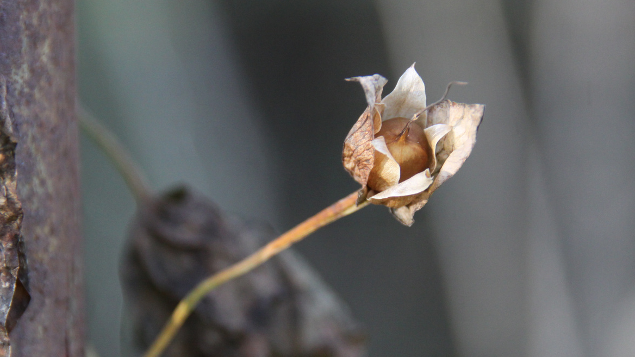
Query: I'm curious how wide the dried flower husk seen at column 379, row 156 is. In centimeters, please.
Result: Roughly 1.6 centimeters.
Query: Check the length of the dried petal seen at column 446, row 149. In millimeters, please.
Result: Roughly 15 millimeters.
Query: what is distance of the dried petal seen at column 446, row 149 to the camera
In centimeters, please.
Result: Roughly 9.3 centimeters.
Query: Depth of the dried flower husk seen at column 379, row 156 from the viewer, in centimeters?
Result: Roughly 9.2 centimeters.
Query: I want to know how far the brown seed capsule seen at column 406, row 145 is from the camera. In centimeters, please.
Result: Roughly 9.4 centimeters.
